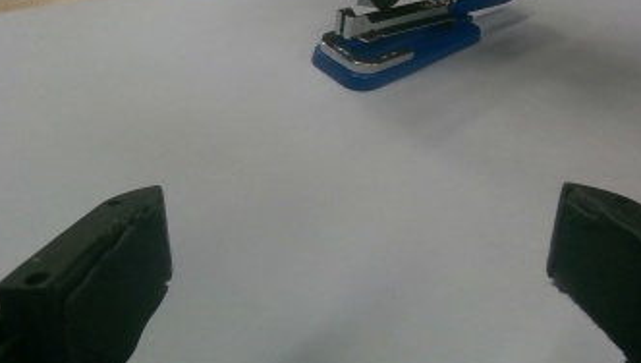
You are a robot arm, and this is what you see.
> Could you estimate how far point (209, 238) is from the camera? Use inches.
about 7.1 in
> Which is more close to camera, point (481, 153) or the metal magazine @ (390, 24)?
point (481, 153)
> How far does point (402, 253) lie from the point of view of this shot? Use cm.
about 18.0 cm
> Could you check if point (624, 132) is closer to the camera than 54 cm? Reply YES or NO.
YES
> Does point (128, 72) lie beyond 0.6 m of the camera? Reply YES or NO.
NO
